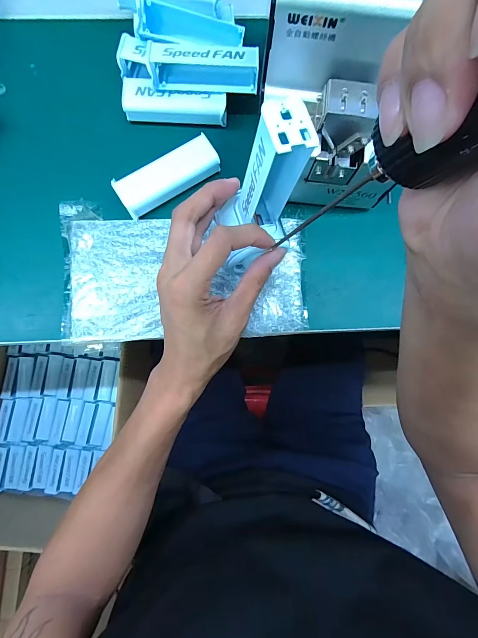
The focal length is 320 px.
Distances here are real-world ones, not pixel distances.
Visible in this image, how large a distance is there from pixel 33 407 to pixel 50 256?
65.2 centimetres

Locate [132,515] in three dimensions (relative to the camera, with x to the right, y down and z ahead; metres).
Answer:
(-0.097, 0.178, 0.289)

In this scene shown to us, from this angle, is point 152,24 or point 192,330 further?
point 152,24

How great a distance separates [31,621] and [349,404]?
0.460 m

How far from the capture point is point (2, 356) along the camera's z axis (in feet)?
2.593

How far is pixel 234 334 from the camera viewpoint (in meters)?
0.252

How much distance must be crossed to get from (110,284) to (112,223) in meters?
0.062

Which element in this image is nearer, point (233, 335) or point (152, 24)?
point (233, 335)

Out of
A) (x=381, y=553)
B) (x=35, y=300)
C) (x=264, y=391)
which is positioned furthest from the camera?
(x=264, y=391)

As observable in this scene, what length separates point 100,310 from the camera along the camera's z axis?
0.304 m

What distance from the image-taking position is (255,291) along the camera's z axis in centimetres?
25.2

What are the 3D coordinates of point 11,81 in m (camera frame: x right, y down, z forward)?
(-0.241, -0.252, 0.338)

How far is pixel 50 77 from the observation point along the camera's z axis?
1.126 ft

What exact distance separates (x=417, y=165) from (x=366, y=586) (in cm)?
28.1

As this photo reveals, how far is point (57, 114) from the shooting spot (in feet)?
1.121

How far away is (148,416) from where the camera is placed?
0.906 feet

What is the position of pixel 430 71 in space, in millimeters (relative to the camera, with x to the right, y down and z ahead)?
(47, -61, 78)

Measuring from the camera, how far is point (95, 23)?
34.4cm

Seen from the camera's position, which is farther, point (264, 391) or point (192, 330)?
point (264, 391)

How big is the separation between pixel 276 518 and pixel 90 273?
31.0 cm

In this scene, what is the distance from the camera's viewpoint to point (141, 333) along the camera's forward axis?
0.305 metres

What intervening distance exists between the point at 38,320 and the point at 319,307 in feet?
0.898

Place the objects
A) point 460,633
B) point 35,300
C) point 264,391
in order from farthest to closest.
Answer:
point 264,391 > point 35,300 > point 460,633
